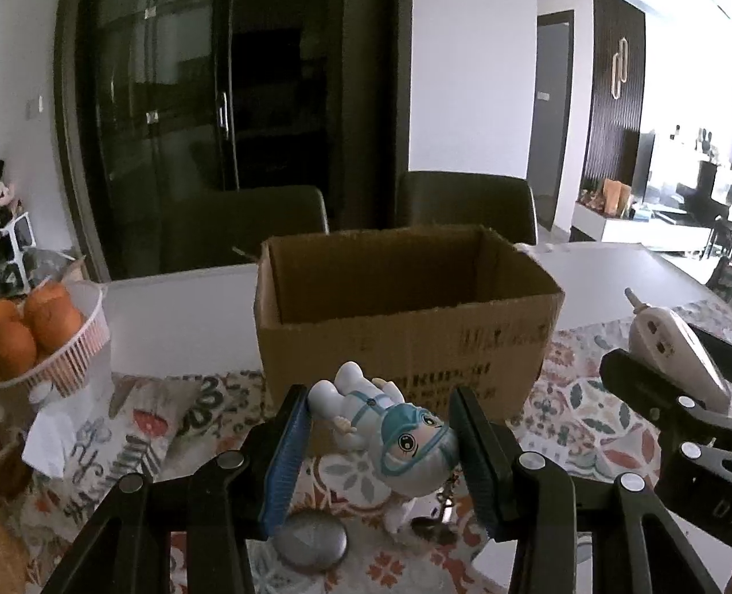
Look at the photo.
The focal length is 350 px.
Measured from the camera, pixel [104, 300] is 0.53 meters away.
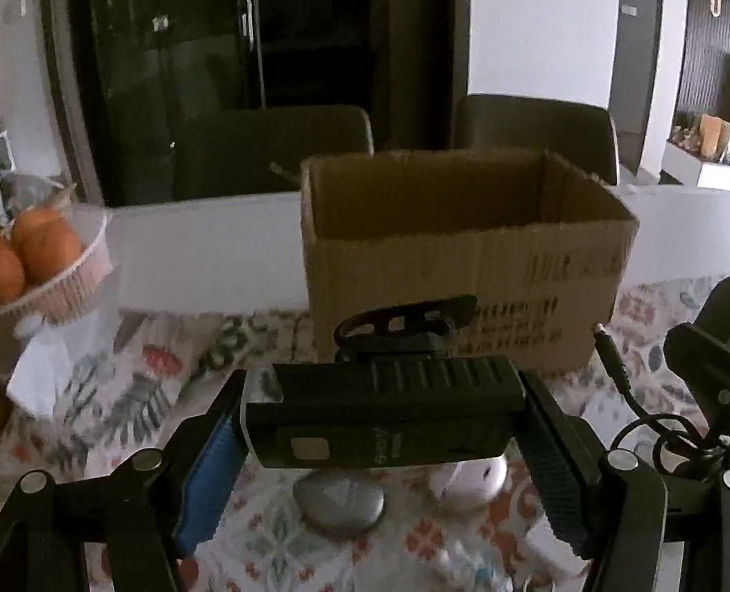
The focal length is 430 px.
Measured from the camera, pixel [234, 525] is 0.25 meters away.
